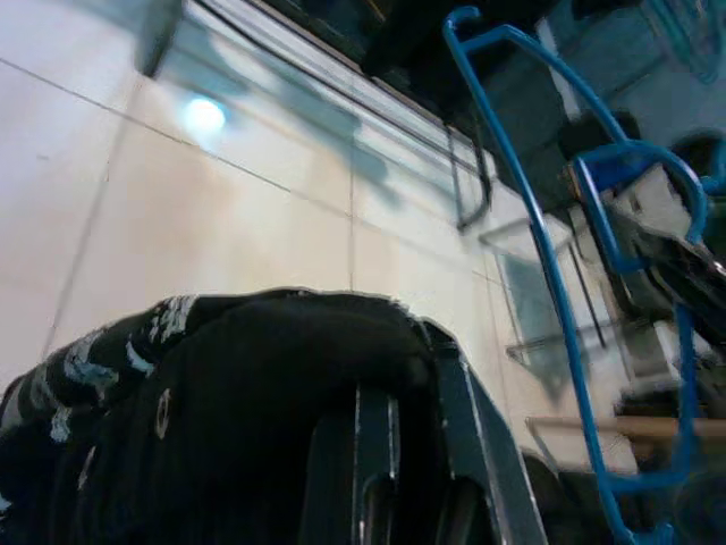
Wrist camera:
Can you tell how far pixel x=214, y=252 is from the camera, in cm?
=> 88.2cm
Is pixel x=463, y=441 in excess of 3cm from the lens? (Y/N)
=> Y
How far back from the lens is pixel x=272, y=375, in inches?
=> 3.5in
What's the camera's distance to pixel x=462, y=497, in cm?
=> 6.5cm
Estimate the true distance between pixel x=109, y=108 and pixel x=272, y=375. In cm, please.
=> 96.2cm
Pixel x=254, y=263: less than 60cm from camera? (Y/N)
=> N
